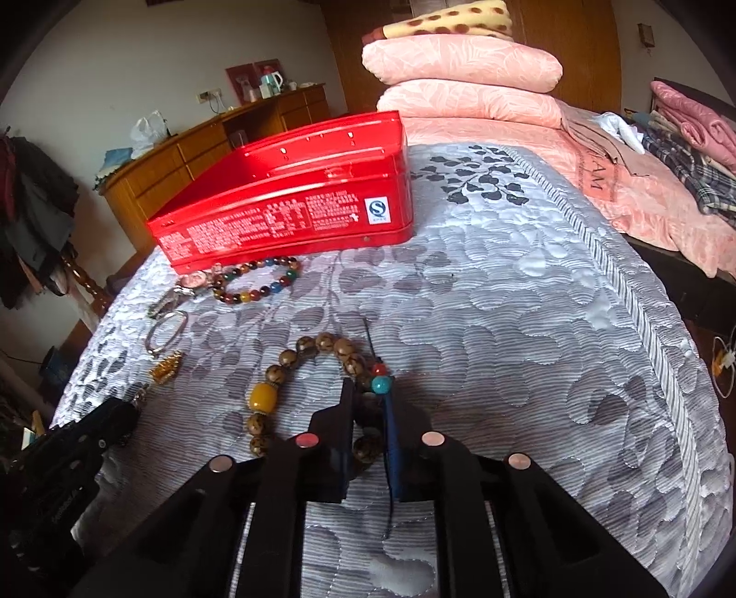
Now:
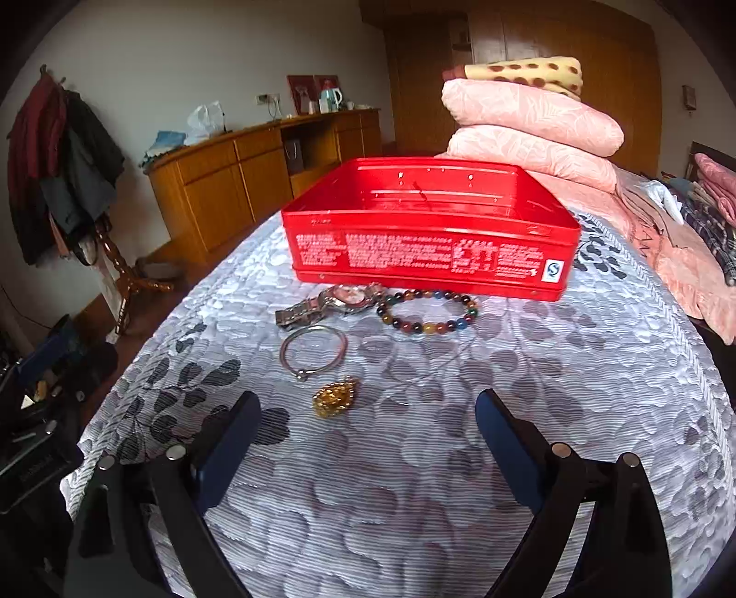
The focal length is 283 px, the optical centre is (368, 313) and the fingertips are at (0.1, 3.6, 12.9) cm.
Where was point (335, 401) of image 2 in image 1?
[162, 372]
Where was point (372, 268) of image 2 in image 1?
[217, 251]
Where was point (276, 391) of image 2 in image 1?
[141, 369]
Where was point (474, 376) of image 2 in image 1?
[269, 339]
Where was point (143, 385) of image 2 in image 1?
[78, 383]
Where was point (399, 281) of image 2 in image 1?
[244, 256]
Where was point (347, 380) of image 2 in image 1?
[175, 353]
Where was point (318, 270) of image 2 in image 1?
[184, 263]
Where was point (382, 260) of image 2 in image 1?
[218, 242]
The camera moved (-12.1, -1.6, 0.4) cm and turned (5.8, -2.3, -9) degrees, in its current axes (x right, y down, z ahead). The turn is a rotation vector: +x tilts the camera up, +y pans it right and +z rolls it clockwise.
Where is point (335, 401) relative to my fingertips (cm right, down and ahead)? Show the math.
In image 1: (162, 372)
Lens distortion: too large to triangulate
Depth ≈ 15.1 cm
Right of the camera ≈ -1.8 cm
Down from the camera ≈ 4.9 cm
Offset = (right, down, depth) - fingertips = (-1.8, 4.9, 15.1) - (0.1, 3.6, 12.9) = (-1.9, 1.3, 2.2) cm
Between the fingers? no
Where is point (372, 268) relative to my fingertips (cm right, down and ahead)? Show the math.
In image 1: (217, 251)
Lens distortion: too large to triangulate
Depth ≈ 22.7 cm
Right of the camera = (x - centre x) × depth / focal length = (372 - 368) × 22.7 / 283 = 0.3 cm
Down from the camera = (y - centre y) × depth / focal length = (268 - 313) × 22.7 / 283 = -3.6 cm
Offset = (right, down, depth) - fingertips = (0.3, -3.6, 22.7) - (0.1, 3.6, 12.9) = (0.2, -7.2, 9.8) cm
Between the fingers? no
